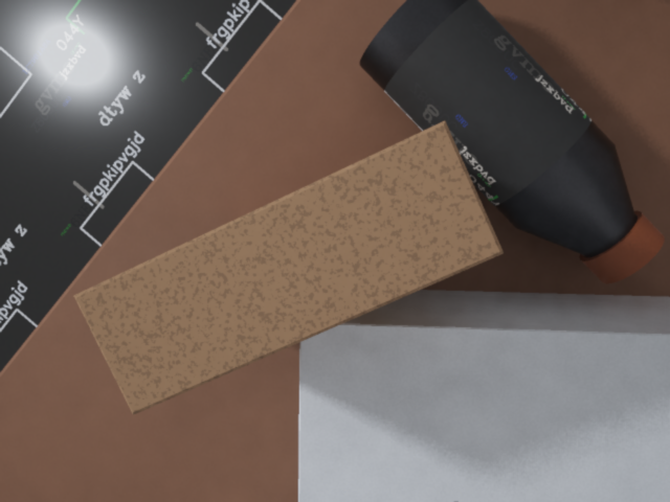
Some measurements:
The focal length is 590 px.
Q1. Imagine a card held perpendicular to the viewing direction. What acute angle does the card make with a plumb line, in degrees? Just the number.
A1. 82

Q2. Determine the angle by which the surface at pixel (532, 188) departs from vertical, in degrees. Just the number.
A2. 58

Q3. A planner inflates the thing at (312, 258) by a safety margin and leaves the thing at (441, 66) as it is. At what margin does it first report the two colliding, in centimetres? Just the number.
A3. 0.8

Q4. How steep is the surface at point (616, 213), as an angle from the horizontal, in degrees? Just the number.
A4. 28

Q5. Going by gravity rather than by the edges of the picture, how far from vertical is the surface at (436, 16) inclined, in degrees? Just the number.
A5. 80

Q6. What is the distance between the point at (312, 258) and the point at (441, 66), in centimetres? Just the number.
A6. 11.7

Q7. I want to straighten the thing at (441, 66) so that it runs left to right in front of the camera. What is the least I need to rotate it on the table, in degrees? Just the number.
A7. 46

